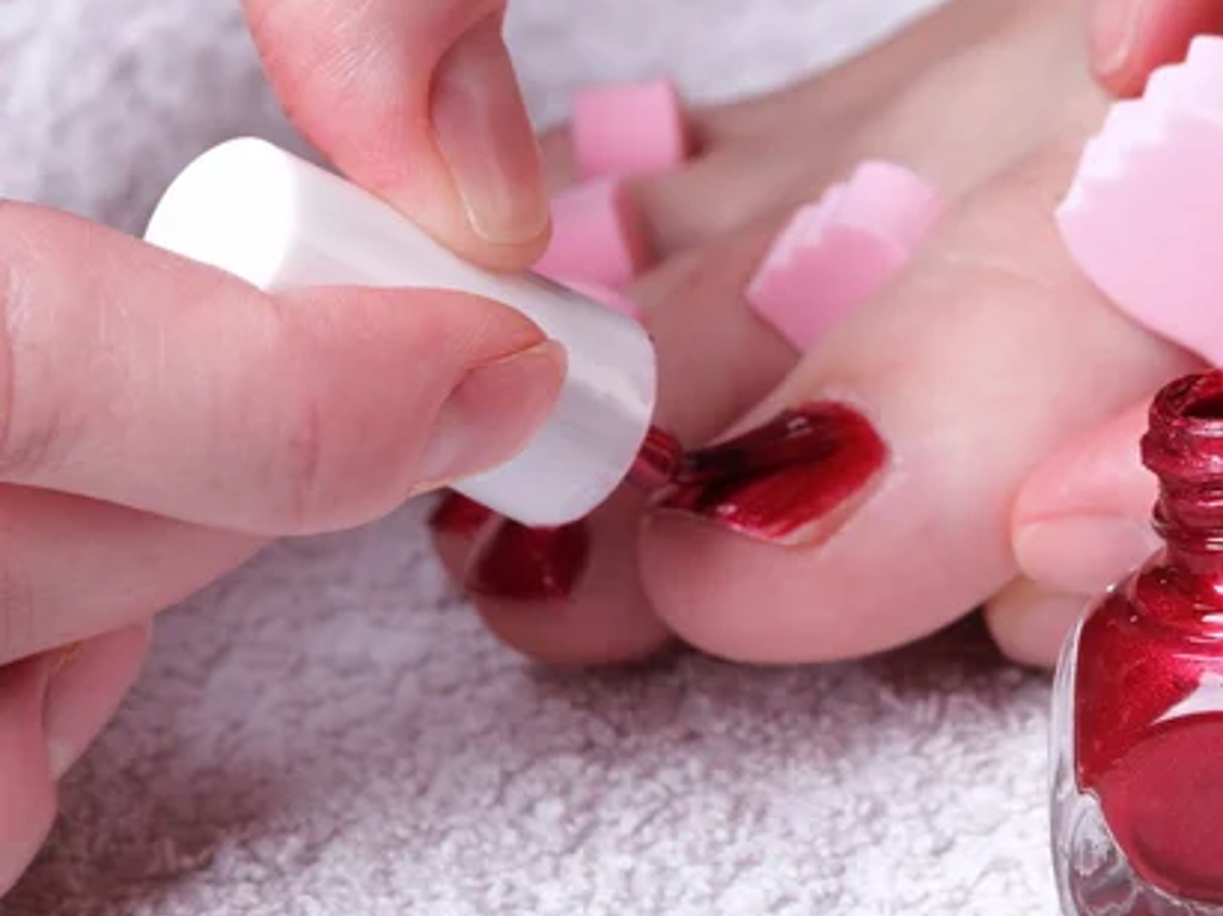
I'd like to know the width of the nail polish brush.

Measured across, the nail polish brush comes to 1.7cm.

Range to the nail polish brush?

The distance from the camera to the nail polish brush is 27.5cm.

